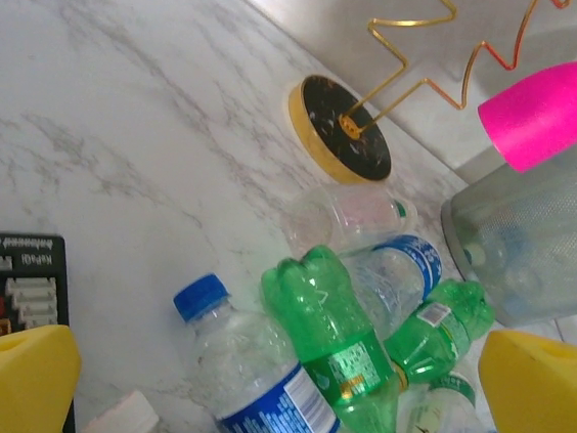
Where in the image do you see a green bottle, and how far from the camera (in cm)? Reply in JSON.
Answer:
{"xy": [338, 359], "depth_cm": 25.1}

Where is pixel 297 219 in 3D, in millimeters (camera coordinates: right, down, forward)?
(7, 3, 342)

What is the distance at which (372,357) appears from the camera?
0.256m

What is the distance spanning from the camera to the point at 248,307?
0.939ft

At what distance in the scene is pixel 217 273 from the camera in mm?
282

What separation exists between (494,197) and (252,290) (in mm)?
388

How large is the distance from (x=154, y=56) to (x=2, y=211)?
0.198m

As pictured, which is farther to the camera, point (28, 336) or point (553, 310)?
point (553, 310)

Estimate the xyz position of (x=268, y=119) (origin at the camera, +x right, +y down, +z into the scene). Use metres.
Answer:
(-0.021, -0.100, 0.416)

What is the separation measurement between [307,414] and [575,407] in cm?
16.2

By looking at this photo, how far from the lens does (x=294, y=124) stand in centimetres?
44.0

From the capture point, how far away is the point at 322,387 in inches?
9.97

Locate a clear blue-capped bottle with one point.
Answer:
(256, 390)

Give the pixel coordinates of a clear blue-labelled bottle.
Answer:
[399,266]

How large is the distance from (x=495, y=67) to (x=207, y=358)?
1.902 ft

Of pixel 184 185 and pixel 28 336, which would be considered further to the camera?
pixel 184 185

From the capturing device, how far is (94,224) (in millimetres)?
239

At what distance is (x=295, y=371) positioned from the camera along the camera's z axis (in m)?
0.218

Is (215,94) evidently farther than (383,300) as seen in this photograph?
Yes

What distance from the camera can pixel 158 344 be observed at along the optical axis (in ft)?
0.756
